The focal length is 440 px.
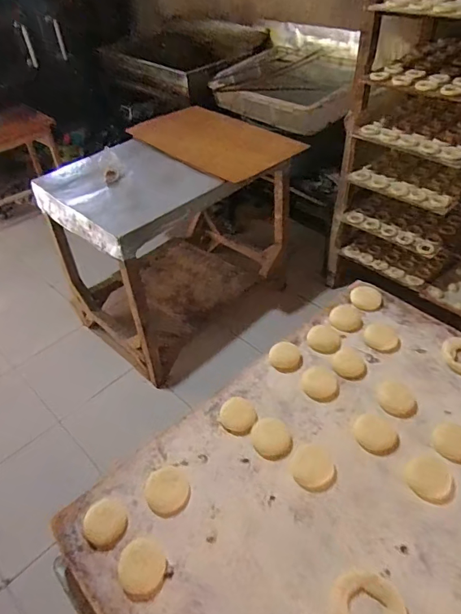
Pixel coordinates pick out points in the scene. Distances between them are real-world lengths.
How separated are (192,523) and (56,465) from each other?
4.579 ft

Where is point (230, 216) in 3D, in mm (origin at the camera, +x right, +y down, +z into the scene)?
(2, -559, 2710)

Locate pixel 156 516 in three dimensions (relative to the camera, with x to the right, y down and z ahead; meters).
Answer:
(-0.085, 0.241, 0.504)

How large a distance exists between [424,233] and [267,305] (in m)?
0.738

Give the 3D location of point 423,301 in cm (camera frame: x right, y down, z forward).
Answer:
(77.6, -2.2, 176.8)

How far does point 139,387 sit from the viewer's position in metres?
1.839

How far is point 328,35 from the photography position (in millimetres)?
2109

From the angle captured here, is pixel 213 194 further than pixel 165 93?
No

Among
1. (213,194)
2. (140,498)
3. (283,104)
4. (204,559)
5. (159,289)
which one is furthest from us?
(159,289)

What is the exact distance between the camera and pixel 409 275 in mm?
1855

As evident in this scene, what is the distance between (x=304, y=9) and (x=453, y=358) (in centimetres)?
225.9

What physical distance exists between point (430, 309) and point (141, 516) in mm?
1547

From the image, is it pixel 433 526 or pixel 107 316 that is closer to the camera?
pixel 433 526

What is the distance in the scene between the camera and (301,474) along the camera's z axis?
529mm

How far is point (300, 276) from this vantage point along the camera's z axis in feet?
6.823

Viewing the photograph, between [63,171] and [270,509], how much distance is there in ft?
5.269

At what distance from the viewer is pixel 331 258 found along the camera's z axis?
2.056 metres

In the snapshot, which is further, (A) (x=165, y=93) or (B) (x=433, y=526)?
(A) (x=165, y=93)

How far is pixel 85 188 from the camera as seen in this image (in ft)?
5.309

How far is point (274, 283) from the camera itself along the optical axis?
2.049m

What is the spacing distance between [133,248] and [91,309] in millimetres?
776

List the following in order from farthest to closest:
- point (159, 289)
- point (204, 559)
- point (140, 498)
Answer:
point (159, 289), point (140, 498), point (204, 559)

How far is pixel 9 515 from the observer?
4.742ft
